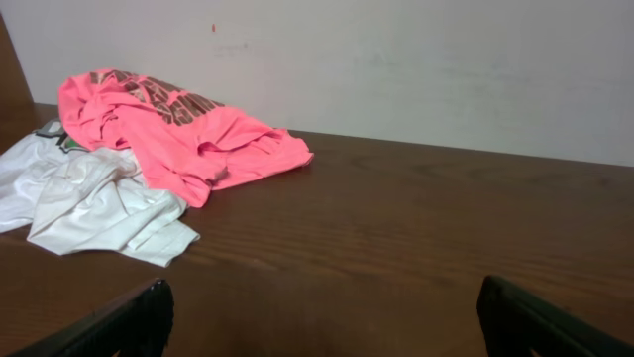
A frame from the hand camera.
Depth to pixel (421, 58), please. (in cm) Say it as you would aloud. Fifty-five centimetres.
Would you say pixel (282, 270) is behind pixel (519, 87), depth-wise, from the camera's view? (Y/N) N.
Pixel (320, 29): more than 30 centimetres from the lens or not? (Y/N) Y.
What's the distance between pixel (519, 87) and pixel (587, 247) (cm)? Say it as you would aloud. Thirty centimetres.
please estimate depth for pixel (282, 302)
(in cm) Say it as you would aloud. Twenty-nine centimetres.
What's the distance to pixel (126, 97) from the camera position (cm)? Say it as you would aloud. Fifty-one centimetres.
